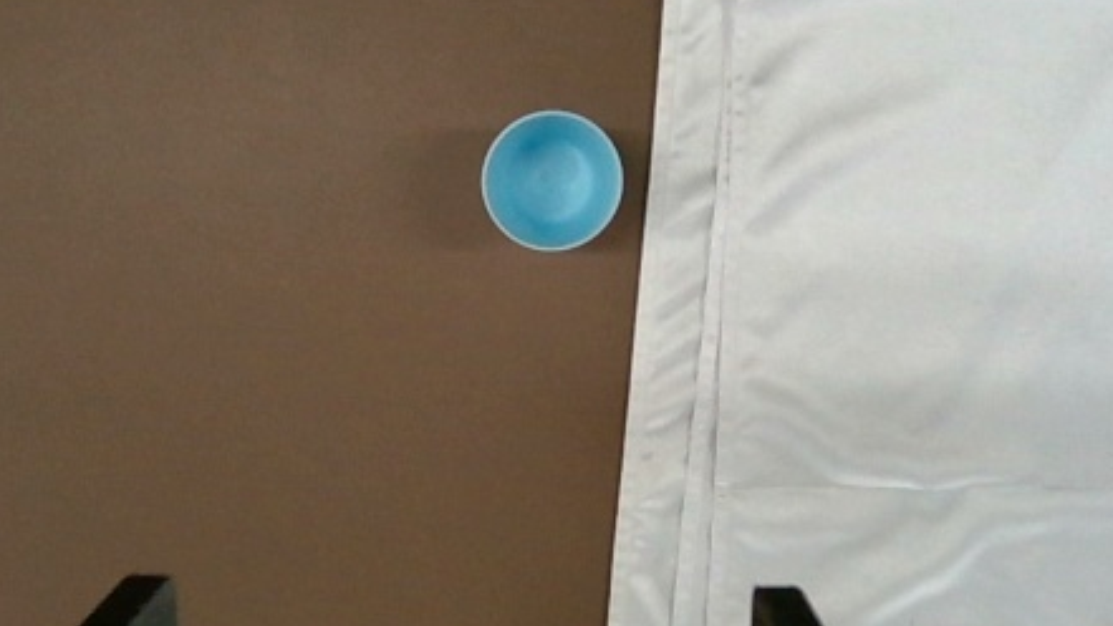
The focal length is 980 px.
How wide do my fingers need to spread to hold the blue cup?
3.2 inches
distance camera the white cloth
24.4 inches
